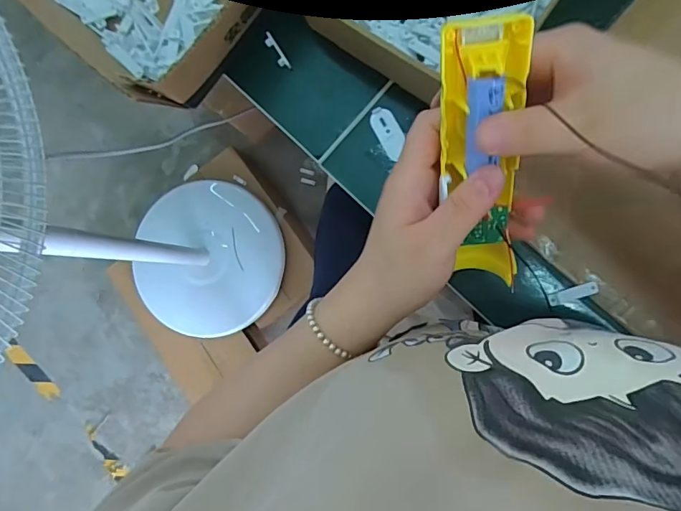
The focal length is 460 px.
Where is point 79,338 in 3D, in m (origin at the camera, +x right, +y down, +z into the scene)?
(-0.694, 0.220, 1.233)

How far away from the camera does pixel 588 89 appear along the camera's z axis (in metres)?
0.217

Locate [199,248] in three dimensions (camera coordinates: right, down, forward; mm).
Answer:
(-324, -16, 1066)

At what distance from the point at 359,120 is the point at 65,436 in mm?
1379

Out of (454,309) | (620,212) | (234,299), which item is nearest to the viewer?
(620,212)

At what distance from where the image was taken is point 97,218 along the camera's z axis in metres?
1.226

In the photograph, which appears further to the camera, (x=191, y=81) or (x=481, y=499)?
(x=191, y=81)

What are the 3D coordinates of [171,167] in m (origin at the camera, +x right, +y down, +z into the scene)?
(-0.430, -0.224, 1.180)

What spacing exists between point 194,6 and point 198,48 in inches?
1.85

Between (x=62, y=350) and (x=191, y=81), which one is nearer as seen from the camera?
(x=191, y=81)

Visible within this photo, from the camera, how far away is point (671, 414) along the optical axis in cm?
18.9

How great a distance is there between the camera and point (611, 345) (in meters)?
0.229

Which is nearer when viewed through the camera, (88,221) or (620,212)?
(620,212)

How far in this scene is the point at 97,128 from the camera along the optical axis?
117.2 cm

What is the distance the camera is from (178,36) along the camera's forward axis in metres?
0.377

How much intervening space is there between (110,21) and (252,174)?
0.699m

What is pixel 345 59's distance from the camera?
0.403m

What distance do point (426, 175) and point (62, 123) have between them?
1.156m

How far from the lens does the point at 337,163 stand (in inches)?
16.19

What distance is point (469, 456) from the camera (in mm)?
177

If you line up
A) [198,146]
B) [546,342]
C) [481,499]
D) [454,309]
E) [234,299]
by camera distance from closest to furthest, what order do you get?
[481,499] < [546,342] < [454,309] < [234,299] < [198,146]

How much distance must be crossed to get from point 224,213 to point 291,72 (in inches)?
27.23

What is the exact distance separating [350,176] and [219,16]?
0.529 feet
